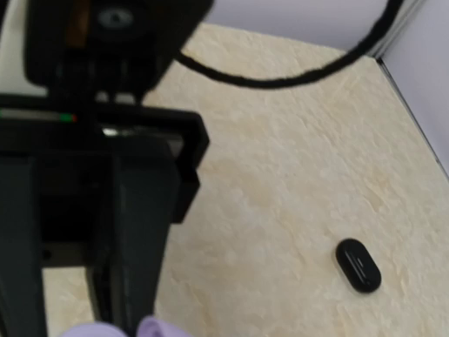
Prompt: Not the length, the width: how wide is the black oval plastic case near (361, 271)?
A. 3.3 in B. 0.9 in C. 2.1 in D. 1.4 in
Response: D

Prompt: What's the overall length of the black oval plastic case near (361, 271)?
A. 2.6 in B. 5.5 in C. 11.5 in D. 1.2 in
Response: A

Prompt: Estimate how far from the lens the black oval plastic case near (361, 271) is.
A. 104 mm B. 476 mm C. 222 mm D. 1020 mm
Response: B

